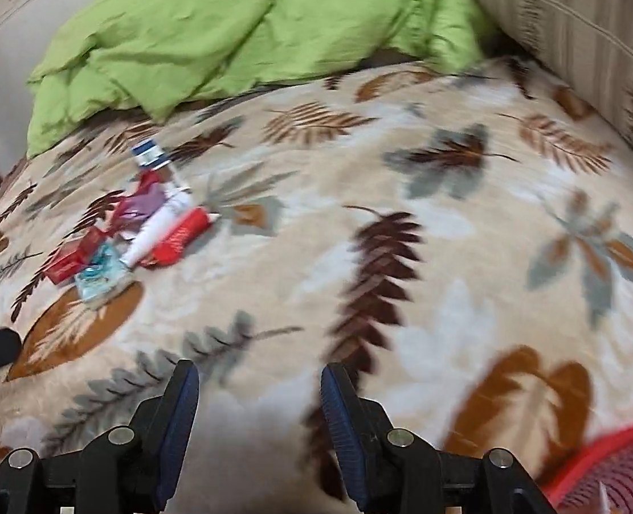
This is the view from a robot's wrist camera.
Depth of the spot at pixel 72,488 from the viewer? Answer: About 5.1 cm
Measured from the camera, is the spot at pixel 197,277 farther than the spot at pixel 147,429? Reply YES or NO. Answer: YES
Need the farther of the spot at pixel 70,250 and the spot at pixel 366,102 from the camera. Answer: The spot at pixel 366,102
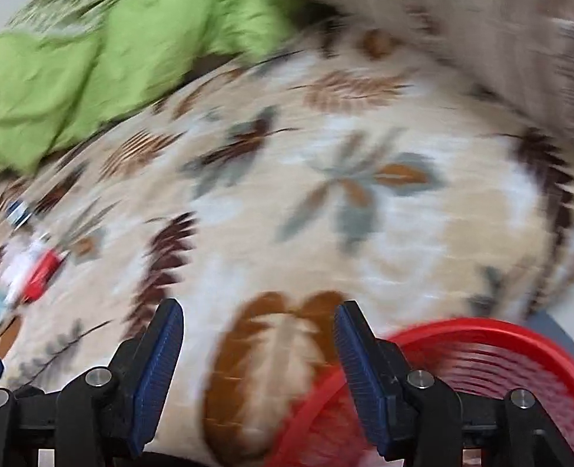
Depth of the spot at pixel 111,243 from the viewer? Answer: About 39.2 cm
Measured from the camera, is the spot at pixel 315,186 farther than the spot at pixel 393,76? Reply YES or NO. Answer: NO
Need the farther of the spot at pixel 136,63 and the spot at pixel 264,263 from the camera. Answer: The spot at pixel 136,63
